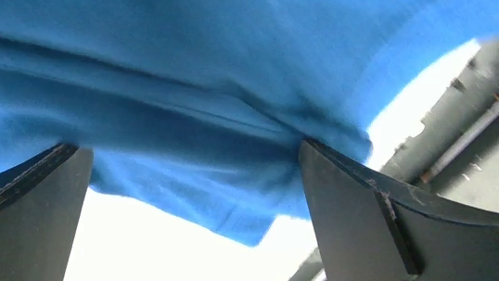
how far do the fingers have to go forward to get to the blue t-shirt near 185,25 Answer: about 1.1 cm
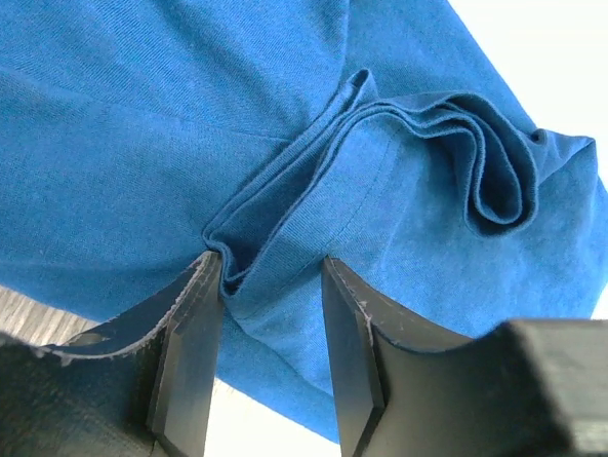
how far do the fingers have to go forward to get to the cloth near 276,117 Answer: about 3.7 cm
